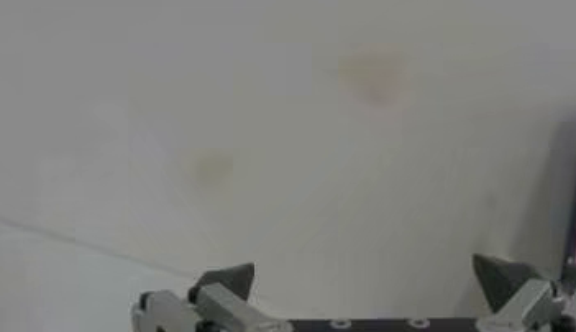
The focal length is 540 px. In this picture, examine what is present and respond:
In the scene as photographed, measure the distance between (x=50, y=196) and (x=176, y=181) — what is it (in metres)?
0.152

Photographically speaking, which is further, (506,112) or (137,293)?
(506,112)

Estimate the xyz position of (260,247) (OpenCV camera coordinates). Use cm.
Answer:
(-3.4, 10.5, 71.5)

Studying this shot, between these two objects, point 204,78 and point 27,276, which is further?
point 204,78

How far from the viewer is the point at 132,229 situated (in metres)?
0.703

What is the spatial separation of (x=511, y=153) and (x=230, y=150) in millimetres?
373

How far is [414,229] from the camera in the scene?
72.1cm

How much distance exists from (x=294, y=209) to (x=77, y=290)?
0.871 feet

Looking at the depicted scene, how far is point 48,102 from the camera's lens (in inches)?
26.43

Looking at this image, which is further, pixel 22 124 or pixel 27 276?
pixel 22 124

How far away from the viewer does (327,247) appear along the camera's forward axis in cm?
72.0

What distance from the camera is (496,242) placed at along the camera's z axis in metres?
0.730

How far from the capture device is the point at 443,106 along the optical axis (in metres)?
0.690

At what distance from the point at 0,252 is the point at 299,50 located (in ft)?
1.328

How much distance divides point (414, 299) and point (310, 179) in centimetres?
22.4

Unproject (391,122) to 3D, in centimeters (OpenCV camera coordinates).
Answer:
(13.5, -5.6, 69.2)

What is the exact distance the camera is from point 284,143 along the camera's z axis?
0.691 meters

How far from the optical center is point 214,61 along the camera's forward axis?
0.669 meters

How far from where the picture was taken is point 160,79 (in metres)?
0.672

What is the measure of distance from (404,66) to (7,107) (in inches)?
19.03

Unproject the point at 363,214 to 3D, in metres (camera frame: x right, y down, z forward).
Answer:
(0.101, 0.064, 0.714)
